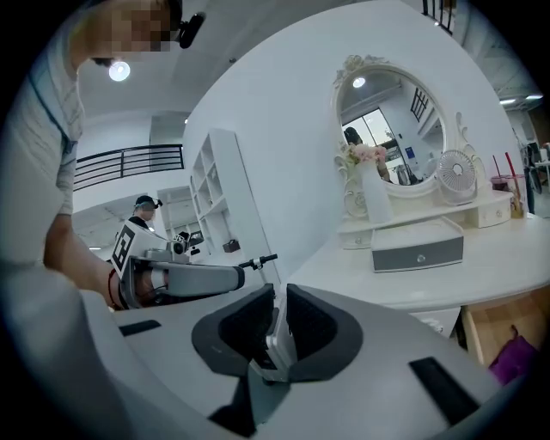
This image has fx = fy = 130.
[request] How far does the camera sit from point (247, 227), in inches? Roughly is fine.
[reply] 40 in
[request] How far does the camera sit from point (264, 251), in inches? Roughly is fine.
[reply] 43 in
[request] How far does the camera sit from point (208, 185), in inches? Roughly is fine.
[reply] 44 in
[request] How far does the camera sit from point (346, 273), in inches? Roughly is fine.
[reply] 14 in
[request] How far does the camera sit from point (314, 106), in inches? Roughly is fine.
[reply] 22 in
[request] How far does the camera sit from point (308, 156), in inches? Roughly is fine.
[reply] 27 in
